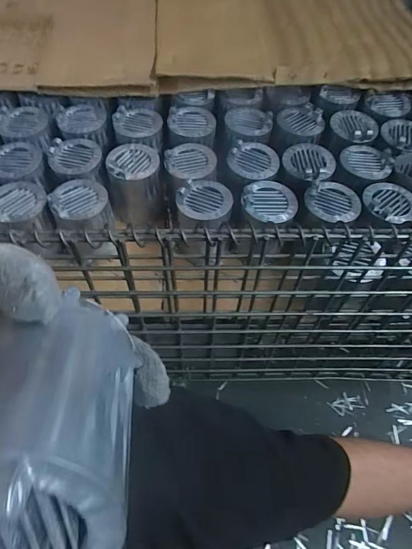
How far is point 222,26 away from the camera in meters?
0.721

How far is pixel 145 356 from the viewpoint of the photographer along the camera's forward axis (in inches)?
9.73

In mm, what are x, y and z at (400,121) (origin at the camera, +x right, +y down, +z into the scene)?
(341, -268, 668)

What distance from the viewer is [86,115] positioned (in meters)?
0.683

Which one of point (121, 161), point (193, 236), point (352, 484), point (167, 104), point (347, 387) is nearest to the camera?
point (193, 236)

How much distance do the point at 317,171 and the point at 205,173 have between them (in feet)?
0.574

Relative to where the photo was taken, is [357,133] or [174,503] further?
[357,133]

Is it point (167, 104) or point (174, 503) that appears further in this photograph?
point (167, 104)

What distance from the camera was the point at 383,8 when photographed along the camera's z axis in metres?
0.725

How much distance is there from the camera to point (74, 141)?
2.109 feet

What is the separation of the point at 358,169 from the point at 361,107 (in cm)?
15.2

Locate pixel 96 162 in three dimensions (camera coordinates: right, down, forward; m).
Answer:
(-0.178, -0.182, 0.620)

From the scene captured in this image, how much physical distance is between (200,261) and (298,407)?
1.224 ft

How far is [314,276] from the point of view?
1.585 ft

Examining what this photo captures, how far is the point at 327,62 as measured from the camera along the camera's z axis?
691 mm

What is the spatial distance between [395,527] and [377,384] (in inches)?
9.59

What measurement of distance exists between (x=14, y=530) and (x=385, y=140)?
70.0cm

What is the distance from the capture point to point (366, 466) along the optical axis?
0.520m

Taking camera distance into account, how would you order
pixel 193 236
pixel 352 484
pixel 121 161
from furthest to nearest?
pixel 121 161, pixel 352 484, pixel 193 236

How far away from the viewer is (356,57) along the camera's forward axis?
70.2cm

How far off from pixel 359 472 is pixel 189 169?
1.668ft

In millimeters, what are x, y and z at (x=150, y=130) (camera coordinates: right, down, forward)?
(-96, -251, 664)

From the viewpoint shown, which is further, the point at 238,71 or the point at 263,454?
the point at 238,71
